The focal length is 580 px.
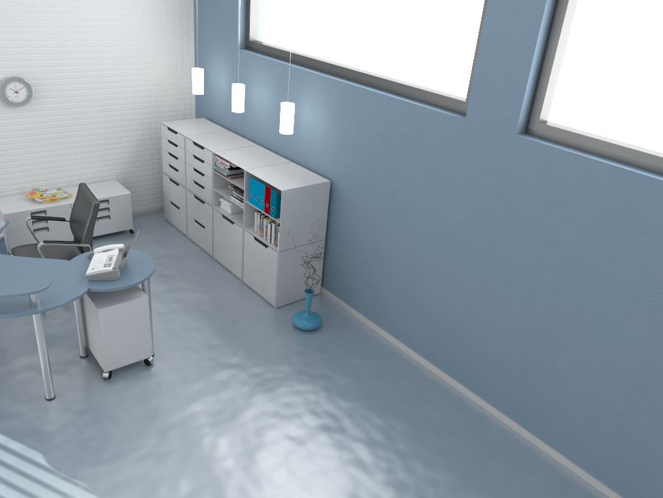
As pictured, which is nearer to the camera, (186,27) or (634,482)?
(634,482)

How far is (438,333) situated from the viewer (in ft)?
14.9

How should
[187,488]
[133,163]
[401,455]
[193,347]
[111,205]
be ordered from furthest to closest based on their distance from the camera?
[133,163]
[111,205]
[193,347]
[401,455]
[187,488]

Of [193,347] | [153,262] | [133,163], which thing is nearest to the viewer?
[153,262]

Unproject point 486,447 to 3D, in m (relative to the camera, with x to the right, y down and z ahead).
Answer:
(1.06, 1.35, 3.96)

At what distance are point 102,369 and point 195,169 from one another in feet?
8.26

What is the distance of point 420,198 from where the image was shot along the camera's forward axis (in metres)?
4.35

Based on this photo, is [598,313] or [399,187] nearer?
[598,313]

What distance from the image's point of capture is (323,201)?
5.13 metres

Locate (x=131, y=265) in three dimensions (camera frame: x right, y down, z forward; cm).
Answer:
(-146, 12, 423)

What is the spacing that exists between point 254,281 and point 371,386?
1645 millimetres

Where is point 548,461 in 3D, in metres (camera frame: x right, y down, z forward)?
(1.46, 1.42, 3.89)

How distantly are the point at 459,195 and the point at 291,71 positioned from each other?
82.6 inches

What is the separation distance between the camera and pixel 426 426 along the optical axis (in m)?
4.08

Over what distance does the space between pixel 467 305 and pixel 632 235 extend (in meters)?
1.33

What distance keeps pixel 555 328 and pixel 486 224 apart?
81 cm

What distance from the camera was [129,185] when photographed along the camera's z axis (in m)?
6.65

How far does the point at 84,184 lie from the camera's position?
5.05 m

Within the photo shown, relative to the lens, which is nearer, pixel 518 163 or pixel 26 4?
pixel 518 163

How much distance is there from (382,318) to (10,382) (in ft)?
9.47

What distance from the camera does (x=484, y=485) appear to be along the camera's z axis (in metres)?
3.65

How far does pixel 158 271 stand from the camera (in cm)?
569

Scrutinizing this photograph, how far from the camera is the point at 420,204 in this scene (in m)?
4.37
